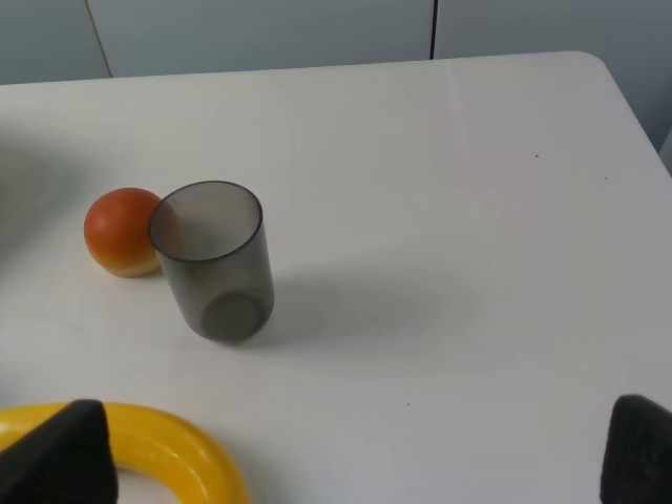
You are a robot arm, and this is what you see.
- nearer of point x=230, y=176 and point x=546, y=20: Point x=230, y=176
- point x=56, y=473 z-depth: 10 centimeters
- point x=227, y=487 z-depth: 34 centimeters
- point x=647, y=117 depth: 84 centimeters
